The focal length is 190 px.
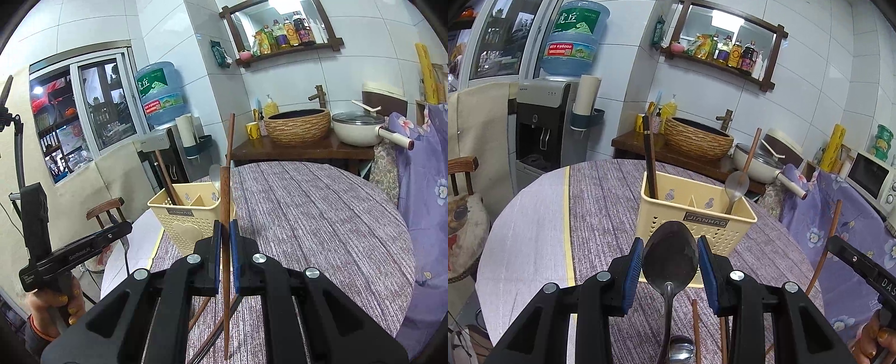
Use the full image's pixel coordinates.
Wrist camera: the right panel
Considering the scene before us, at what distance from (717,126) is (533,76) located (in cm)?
117.4

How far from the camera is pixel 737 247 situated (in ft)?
1.26

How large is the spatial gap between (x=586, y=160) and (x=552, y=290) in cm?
102.8

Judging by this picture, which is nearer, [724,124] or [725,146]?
[725,146]

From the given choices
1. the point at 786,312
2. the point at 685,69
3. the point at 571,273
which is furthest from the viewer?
the point at 685,69

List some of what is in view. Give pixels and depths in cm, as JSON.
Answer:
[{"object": "counter", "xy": [597, 202], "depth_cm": 38.6}, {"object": "dark spoon", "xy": [670, 258], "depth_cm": 10.1}]

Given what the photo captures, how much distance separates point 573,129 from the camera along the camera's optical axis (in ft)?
2.21

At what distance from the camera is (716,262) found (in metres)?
0.09

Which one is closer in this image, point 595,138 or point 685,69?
point 595,138

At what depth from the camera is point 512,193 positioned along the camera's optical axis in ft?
2.44

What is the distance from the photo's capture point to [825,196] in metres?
0.86

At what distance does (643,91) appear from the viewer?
3.375 feet

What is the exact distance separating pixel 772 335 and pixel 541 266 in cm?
38.6

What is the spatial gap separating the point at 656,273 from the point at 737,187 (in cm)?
18.2

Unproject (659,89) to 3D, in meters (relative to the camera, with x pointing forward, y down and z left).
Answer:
(1.133, -0.621, 0.078)

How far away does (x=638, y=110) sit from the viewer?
3.494 feet

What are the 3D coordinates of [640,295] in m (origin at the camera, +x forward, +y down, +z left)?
(0.227, 0.163, 0.045)

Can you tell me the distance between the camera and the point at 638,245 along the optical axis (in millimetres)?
106
